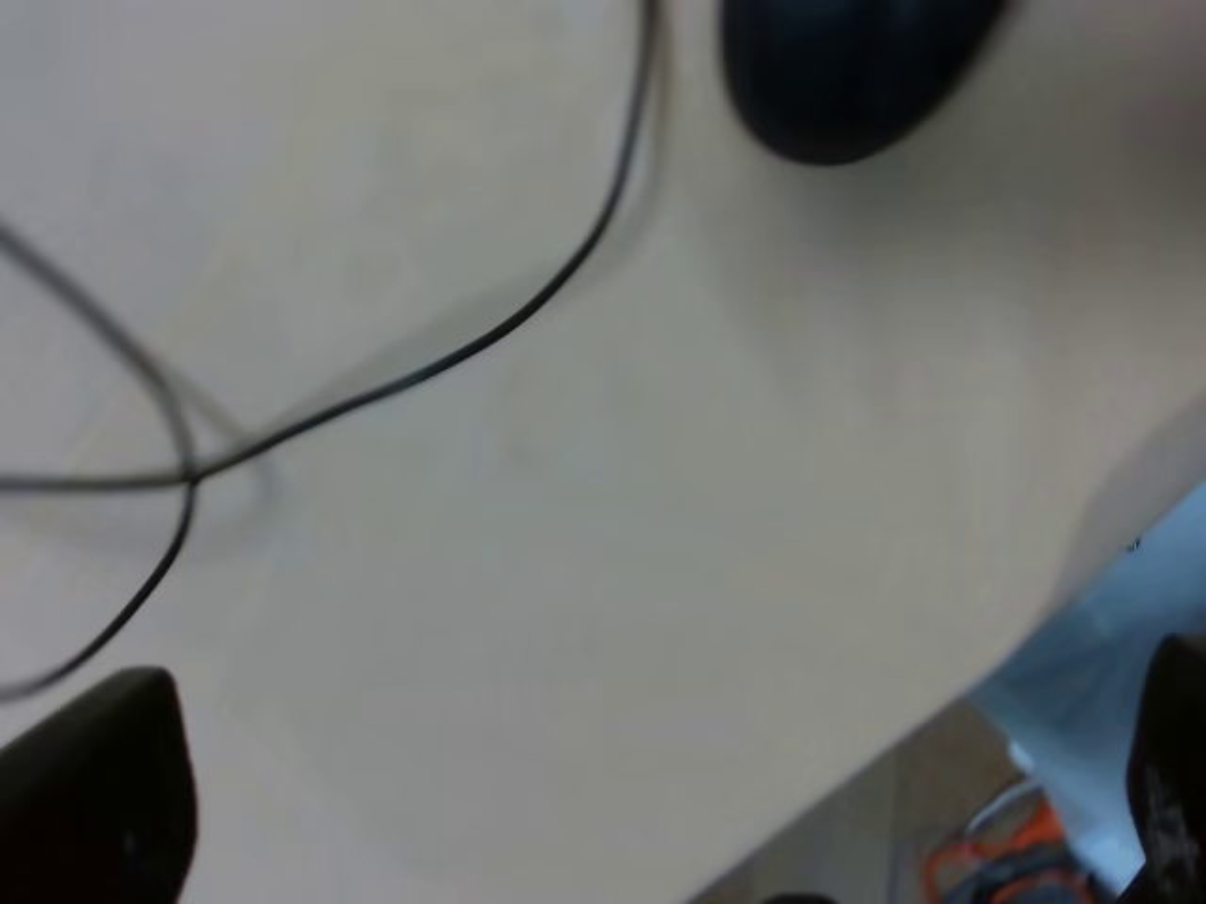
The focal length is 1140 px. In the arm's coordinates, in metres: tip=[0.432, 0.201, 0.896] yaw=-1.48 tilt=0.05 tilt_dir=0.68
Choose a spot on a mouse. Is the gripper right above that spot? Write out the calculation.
Mouse: at (831, 80)
Where the gripper would land: (641, 348)
Offset right in the image ≈ 0.041 m
Offset up in the image ≈ 0.060 m
Image right, in the arm's axes = (cos(yaw), sin(yaw)) = (cos(-1.48), sin(-1.48)) = (0.091, -0.996)
Image up, in the arm's axes = (-sin(yaw), cos(yaw)) = (0.996, 0.091)
Move = offset right × image right + offset up × image up = 0.041 × (0.091, -0.996) + 0.060 × (0.996, 0.091) = (0.063, -0.035) m
New position = tip + move = (0.432, 0.201) + (0.063, -0.035) = (0.495, 0.166) m
Distance to move = √(0.063² + (-0.035)²) = 0.072 m
Lined up (within 0.02 m)? 0.072 ≥ 0.02, so no
